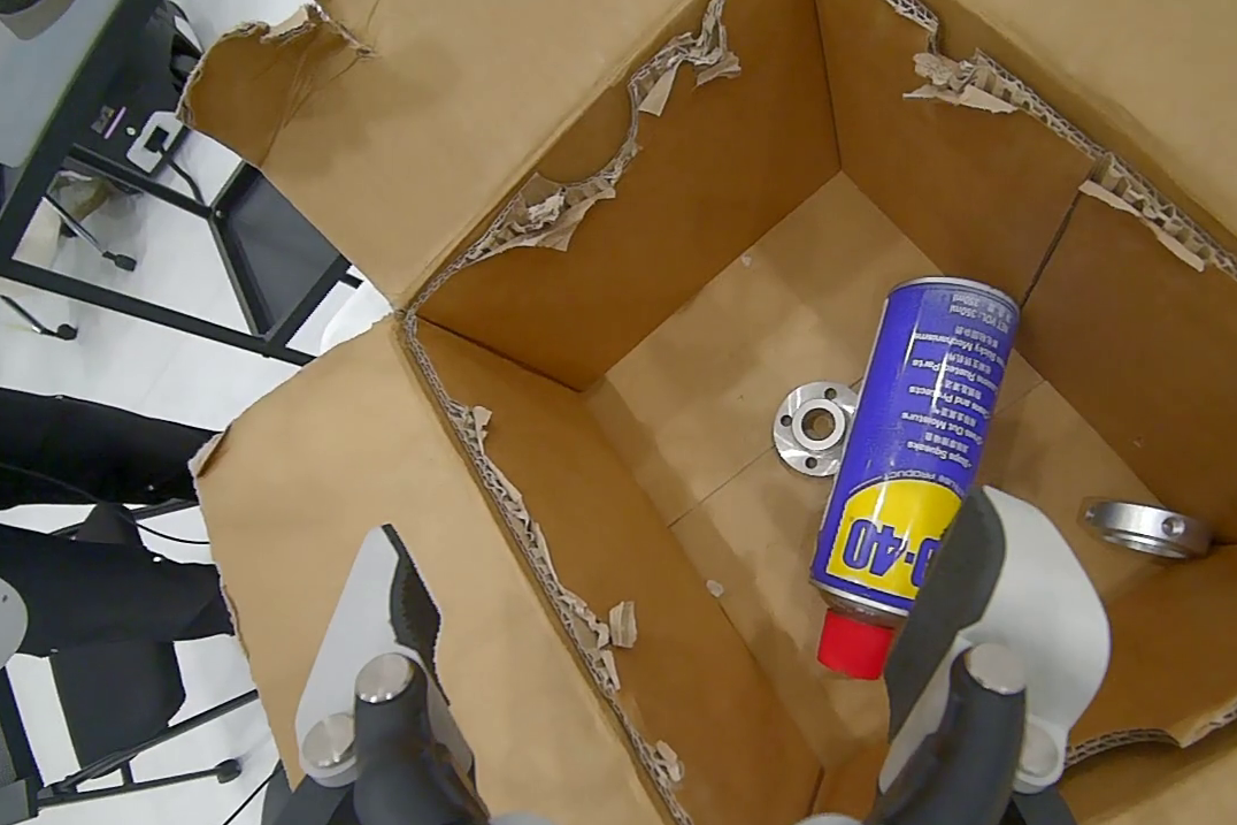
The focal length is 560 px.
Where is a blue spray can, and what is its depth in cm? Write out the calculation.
Position in the image: (912, 438)
Endpoints: (847, 675), (963, 279)
Apparent size = √((963 − 847)² + (675 − 279)²) = 413 px
Real size ≈ 19.8 cm
Depth = focal length × real size / apparent size = 560 × 19.8 / 413 = 26.8 cm
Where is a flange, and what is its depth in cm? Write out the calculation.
Position in the image: (815, 429)
Endpoints: (797, 471), (824, 381)
Apparent size = √((824 − 797)² + (471 − 381)²) = 94 px
Real size ≈ 5.6 cm
Depth = focal length × real size / apparent size = 560 × 5.6 / 94 = 33.4 cm
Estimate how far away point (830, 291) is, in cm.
34.2
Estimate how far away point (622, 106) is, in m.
0.232
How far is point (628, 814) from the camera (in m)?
0.187
